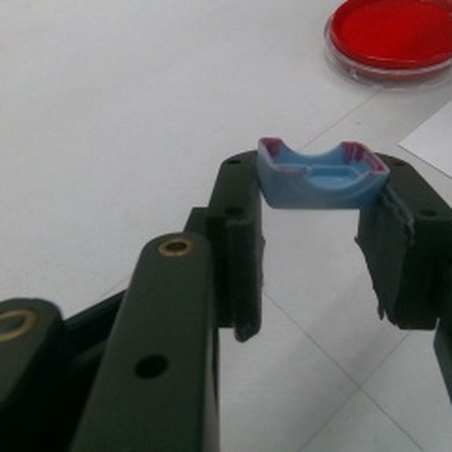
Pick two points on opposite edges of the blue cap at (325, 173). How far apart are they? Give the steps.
Physical size ≈ 2.4 cm
Edges: (258, 173), (388, 173)
Size in the image = 388 - 258 = 130 px
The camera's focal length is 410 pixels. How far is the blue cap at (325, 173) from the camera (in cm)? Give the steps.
Depth = focal length * physical size / size in the image = 410 * 2.4 / 130 = 7.6 cm
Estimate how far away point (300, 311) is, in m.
0.150
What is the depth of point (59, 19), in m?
0.288
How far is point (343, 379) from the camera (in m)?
0.135
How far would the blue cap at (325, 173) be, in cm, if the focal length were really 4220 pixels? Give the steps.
Depth = focal length * physical size / size in the image = 4220 * 2.4 / 130 = 77.9 cm
